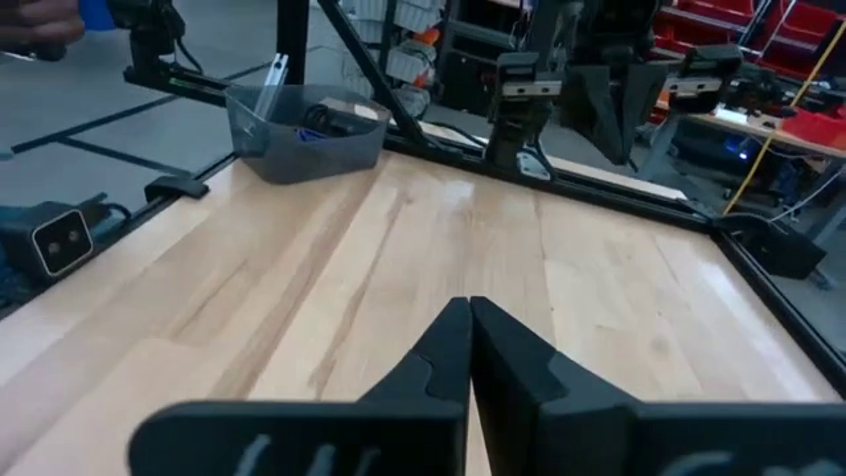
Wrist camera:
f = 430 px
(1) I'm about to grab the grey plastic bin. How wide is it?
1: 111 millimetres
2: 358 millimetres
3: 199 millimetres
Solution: 3: 199 millimetres
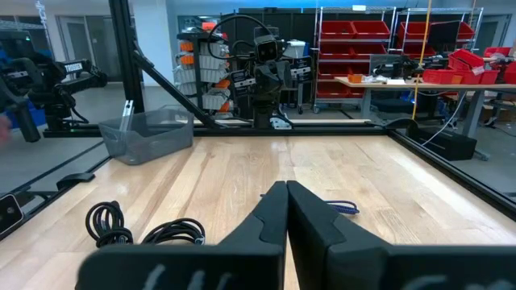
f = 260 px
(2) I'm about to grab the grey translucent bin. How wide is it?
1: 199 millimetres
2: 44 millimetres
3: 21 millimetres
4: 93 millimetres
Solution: 1: 199 millimetres
